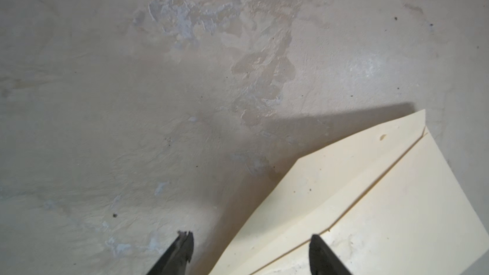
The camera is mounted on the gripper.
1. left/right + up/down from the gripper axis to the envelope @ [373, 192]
right: 9.8 centimetres, down: 2.3 centimetres
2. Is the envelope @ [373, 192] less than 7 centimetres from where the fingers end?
no
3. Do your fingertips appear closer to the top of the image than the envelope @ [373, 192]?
no
